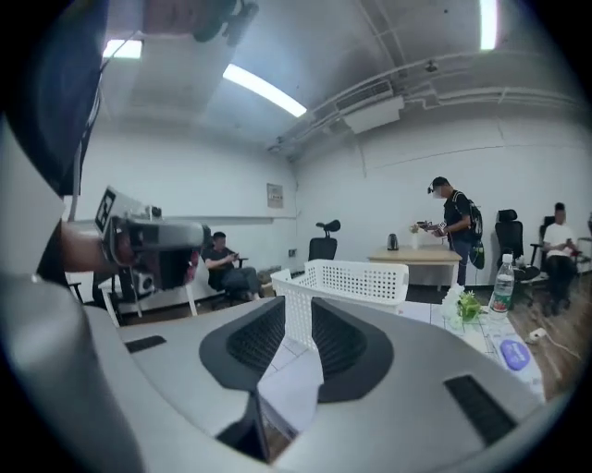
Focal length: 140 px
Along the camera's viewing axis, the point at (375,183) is 2.33 meters out.
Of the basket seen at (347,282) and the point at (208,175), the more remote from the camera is the point at (208,175).
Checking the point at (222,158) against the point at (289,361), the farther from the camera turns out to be the point at (222,158).
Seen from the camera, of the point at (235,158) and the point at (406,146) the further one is the point at (235,158).
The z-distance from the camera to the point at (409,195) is 1.94 meters.
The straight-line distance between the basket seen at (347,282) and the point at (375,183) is 2.45 meters.
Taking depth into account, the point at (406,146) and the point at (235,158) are 3.26 meters apart.
